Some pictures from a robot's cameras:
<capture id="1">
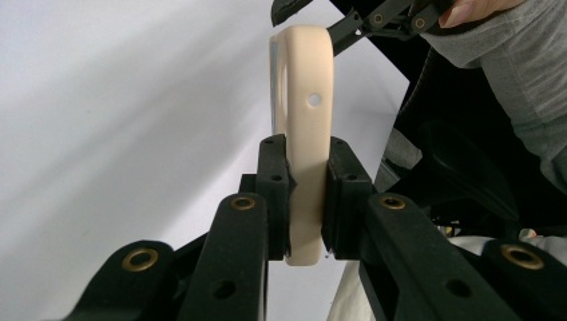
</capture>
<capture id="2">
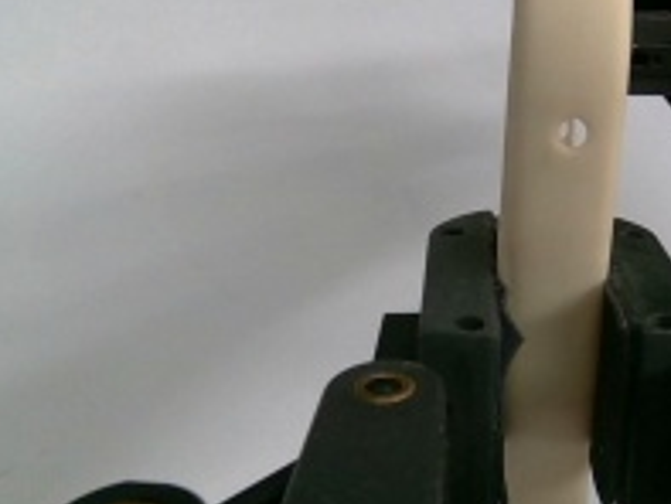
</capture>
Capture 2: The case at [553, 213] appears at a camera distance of 3.5 inches.
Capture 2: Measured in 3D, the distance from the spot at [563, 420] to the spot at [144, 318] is 5.9 inches.
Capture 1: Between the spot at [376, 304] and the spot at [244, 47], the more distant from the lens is the spot at [244, 47].
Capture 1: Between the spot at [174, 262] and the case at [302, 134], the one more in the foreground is the spot at [174, 262].
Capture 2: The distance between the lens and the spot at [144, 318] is 8.7 inches.
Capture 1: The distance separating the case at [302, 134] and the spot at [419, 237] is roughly 1.7 inches.
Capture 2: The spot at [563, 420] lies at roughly 3.8 inches from the camera.
